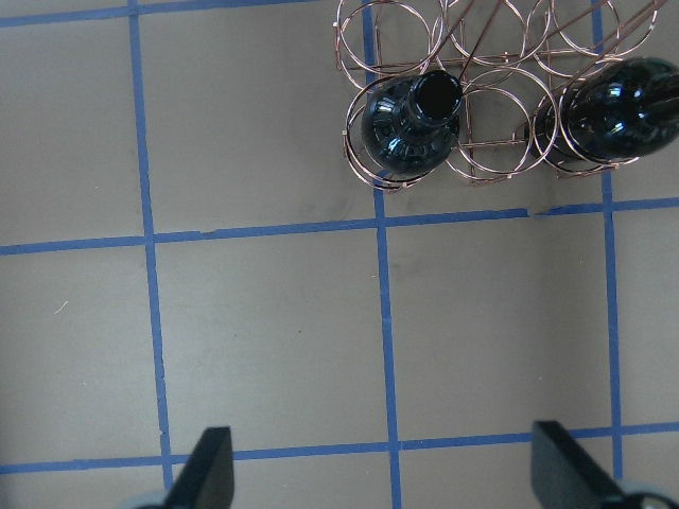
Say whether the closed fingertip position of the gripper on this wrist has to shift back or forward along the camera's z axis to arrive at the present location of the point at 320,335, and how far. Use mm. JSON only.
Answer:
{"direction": "forward", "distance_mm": 363}

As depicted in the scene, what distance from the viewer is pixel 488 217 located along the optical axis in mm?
515

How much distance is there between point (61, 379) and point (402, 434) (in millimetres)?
373

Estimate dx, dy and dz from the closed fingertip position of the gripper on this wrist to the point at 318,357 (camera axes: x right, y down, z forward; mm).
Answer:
(-40, 54, 364)

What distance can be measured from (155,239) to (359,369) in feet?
0.843

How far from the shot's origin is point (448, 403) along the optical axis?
524 mm

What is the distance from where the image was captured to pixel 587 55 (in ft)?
1.643

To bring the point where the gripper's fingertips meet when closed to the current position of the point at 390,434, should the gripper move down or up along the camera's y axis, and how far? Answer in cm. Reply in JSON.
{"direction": "down", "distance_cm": 13.6}

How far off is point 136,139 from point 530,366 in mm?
481

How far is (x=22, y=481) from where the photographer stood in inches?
20.96

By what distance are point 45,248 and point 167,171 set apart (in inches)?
6.10

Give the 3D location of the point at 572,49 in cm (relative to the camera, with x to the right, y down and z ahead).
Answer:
(23.4, -20.9, 50.4)

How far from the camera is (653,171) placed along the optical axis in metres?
0.512

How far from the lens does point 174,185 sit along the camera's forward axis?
0.517 metres

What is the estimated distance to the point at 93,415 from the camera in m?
0.528

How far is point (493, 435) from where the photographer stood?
0.525 metres

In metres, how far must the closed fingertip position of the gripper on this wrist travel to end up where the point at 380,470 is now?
0.409

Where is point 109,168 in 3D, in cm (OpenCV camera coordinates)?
(-24.9, -8.8, 51.6)

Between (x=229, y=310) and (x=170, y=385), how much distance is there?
0.104m

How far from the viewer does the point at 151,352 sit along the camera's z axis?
52.5cm

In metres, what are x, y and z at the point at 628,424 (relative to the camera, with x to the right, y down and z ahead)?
(0.303, 0.186, 0.523)

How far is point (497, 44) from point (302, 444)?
0.470m
